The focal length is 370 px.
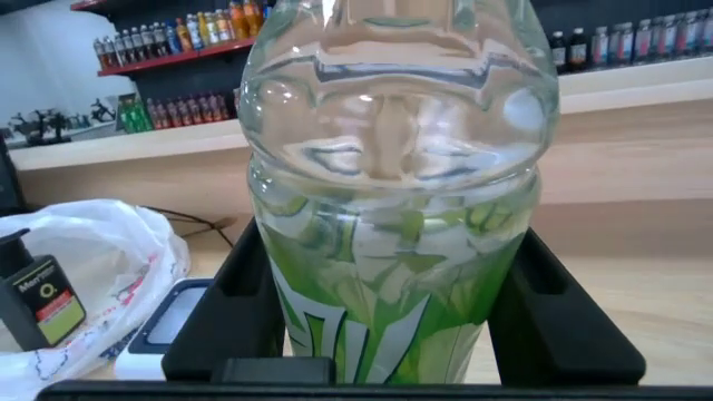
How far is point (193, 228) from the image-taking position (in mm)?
657

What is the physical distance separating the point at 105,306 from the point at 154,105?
210.0cm

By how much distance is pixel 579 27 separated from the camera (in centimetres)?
174.5

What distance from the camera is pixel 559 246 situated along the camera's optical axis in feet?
1.360

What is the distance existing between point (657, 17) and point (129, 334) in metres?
2.294

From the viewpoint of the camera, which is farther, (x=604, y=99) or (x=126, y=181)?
(x=126, y=181)

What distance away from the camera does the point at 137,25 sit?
7.159ft

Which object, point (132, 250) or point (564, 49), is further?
point (564, 49)

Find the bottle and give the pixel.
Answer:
[396, 201]

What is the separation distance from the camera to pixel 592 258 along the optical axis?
385mm

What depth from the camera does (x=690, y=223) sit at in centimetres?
40.8

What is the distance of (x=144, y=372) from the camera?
301 millimetres

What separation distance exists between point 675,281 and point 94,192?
1.047m

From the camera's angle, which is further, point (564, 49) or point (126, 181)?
point (564, 49)

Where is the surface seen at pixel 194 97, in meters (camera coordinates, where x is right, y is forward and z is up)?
(-0.997, 2.230, 0.630)

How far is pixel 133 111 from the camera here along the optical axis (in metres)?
2.154

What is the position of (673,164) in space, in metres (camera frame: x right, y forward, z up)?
(0.421, 0.474, 0.046)

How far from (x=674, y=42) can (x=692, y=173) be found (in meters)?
1.502
